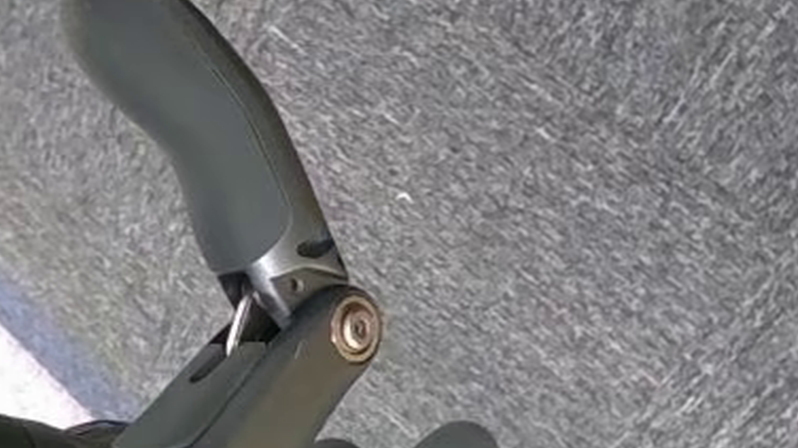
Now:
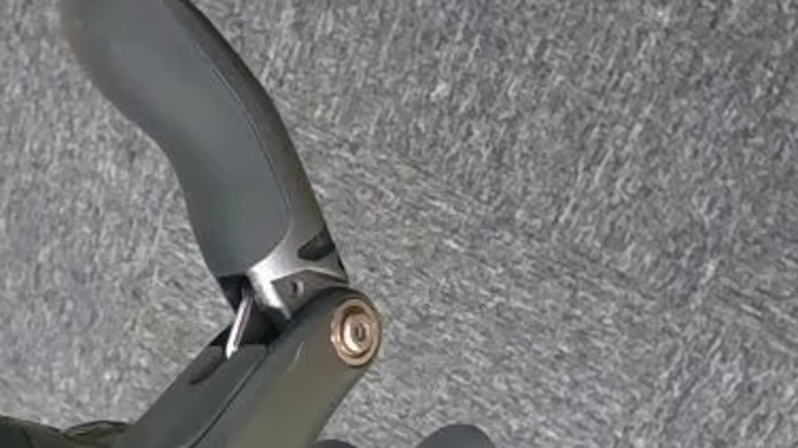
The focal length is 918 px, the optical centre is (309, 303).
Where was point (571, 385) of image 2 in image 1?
[646, 299]
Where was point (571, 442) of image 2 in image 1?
[636, 358]
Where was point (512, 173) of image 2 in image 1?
[620, 63]
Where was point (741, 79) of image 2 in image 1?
out of view
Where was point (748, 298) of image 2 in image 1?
out of view
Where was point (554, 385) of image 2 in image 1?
[628, 296]
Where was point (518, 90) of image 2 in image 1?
out of view
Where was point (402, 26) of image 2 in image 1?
out of view
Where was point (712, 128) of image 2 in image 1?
out of view
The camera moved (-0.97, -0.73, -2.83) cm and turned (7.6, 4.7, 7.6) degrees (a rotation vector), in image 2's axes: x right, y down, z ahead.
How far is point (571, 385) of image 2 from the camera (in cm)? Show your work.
Match in image 1: (646, 299)
Lens distortion: small
With the camera's turn undone = (646, 299) rotated by (-7.6, -4.7, -7.6) degrees = (569, 381)
Parallax in y = 381 - 385 = -4 px, too small to triangulate
Estimated depth: about 83.2 cm
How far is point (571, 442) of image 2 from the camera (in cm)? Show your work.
Match in image 1: (636, 358)
Lens distortion: small
With the camera's turn undone = (636, 358) rotated by (-7.6, -4.7, -7.6) degrees = (570, 440)
Parallax in y = 440 - 442 = -2 px, too small to triangulate
Estimated depth: about 85.0 cm
